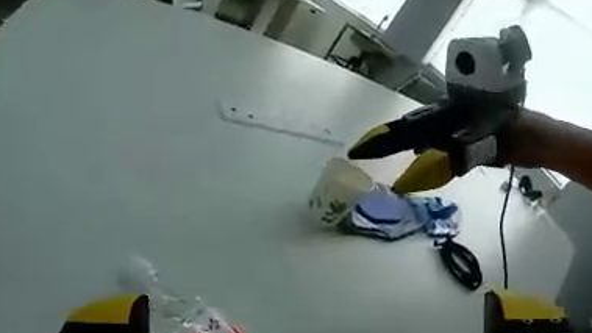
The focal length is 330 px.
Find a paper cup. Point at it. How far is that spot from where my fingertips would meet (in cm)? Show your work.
Where the fingertips would meet: pixel (310, 279), depth ≈ 12.4 cm
Paper cup: pixel (344, 183), depth ≈ 40.7 cm
Forward = object depth - fingertip depth = 40.7 - 12.4 = 28.3 cm
Right of the fingertips ≈ 3.7 cm
Down from the fingertips ≈ -1.2 cm
Straight-line distance = √(forward² + right² + down²) = √(28.3² + 3.7² + (-1.2)²) = 28.6 cm
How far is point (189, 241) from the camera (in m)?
0.31
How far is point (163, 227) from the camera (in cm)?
30.1
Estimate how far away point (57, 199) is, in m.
0.24
